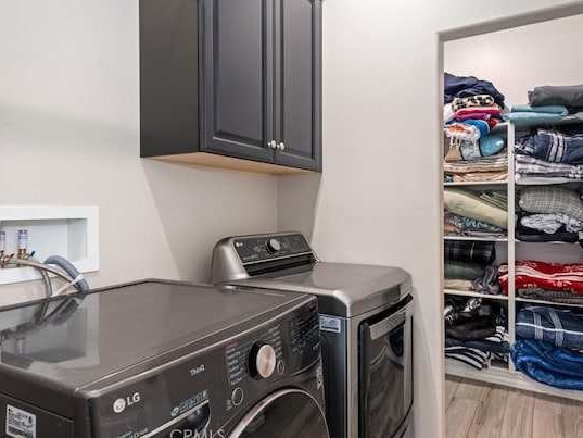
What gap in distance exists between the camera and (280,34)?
151 cm

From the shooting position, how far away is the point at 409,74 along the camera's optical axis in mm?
1609

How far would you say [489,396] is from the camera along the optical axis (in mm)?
2465

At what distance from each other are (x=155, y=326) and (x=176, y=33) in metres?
0.89

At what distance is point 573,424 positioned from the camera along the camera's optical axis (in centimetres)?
211

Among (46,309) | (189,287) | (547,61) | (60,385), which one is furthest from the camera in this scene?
(547,61)

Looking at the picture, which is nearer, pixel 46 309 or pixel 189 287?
pixel 46 309

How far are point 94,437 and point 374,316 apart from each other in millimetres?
923

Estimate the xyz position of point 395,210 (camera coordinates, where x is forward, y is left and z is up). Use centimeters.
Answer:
(165, -44, 4)

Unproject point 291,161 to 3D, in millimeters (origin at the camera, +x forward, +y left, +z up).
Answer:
(1587, -1, 232)

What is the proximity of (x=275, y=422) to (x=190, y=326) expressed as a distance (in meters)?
0.24

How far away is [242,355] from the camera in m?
0.67

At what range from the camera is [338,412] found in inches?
44.3

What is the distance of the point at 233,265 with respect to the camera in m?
1.41

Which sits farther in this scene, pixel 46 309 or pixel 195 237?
pixel 195 237

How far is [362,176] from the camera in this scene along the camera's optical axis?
1.73m

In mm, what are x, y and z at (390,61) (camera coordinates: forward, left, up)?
(1653, -420, 668)

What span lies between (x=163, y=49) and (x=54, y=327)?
867 millimetres

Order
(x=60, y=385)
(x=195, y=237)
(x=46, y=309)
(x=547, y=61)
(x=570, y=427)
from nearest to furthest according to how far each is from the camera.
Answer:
(x=60, y=385) < (x=46, y=309) < (x=195, y=237) < (x=570, y=427) < (x=547, y=61)

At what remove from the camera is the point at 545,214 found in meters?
2.43

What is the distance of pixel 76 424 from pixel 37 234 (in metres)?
0.76

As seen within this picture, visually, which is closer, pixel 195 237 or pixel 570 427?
pixel 195 237

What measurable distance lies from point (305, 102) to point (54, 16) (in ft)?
3.04
